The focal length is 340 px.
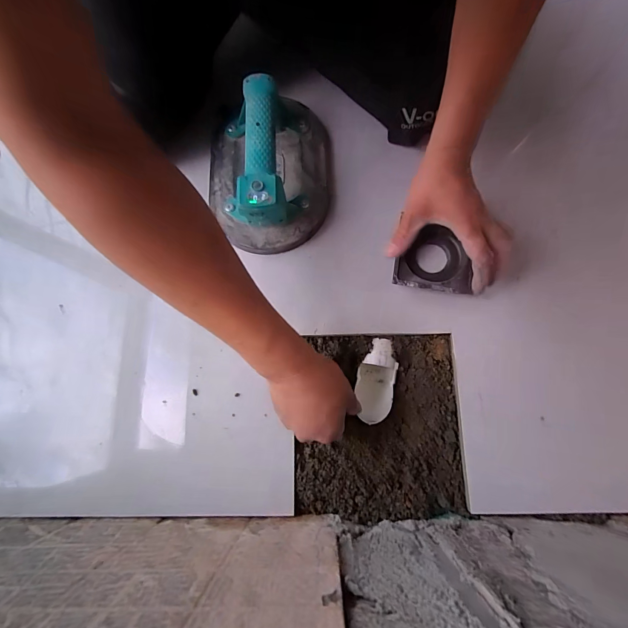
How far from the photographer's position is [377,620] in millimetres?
218

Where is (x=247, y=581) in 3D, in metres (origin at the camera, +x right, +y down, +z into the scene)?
(-0.049, 0.198, 0.256)

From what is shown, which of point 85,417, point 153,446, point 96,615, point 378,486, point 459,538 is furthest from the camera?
point 153,446

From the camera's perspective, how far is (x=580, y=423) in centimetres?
49.2

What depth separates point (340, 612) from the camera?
0.22 metres

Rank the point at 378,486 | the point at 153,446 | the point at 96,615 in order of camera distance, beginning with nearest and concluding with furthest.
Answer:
the point at 96,615
the point at 378,486
the point at 153,446

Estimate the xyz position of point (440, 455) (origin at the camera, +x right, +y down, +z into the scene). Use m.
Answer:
(0.150, 0.167, 0.402)

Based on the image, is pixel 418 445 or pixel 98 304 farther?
pixel 98 304

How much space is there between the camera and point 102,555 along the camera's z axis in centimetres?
30.2

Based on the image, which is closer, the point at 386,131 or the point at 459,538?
the point at 459,538

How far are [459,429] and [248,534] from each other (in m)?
0.26

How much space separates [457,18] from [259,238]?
0.31 meters

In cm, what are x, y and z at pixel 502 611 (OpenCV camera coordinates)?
(12.1, 19.0, 21.8)

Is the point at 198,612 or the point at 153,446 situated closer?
the point at 198,612

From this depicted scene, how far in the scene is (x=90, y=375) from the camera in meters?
1.13

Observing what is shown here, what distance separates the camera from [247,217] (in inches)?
17.12

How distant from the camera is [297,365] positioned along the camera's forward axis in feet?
1.01

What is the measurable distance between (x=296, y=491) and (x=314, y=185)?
1.259 ft

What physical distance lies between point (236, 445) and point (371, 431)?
165 mm

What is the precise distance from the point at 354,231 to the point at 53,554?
18.22 inches

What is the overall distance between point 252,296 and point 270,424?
18.7 cm

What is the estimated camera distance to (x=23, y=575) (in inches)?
10.68

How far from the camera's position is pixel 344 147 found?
50.7cm
